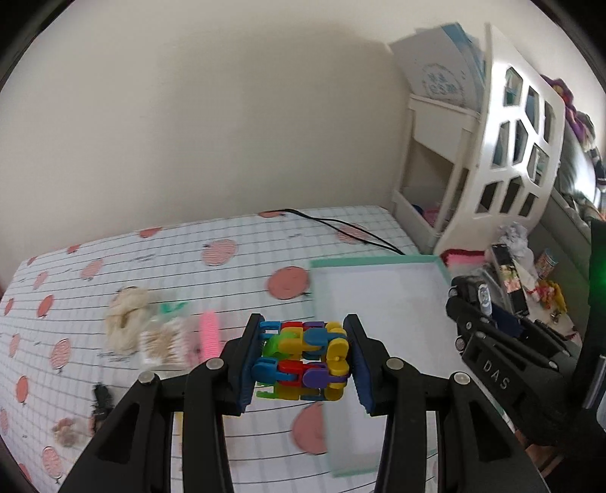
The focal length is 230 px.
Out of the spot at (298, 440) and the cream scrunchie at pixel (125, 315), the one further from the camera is the cream scrunchie at pixel (125, 315).
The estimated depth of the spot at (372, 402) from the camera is 0.063 m.
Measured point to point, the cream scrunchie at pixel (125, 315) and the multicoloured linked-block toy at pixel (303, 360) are 0.311 m apart.
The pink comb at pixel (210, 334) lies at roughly 0.262 m from the camera.
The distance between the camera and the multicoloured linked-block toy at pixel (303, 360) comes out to 0.092 m.
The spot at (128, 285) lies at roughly 0.336 m from the camera.
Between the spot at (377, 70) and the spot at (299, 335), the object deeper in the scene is the spot at (377, 70).
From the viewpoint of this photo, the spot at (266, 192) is 0.549 m away.
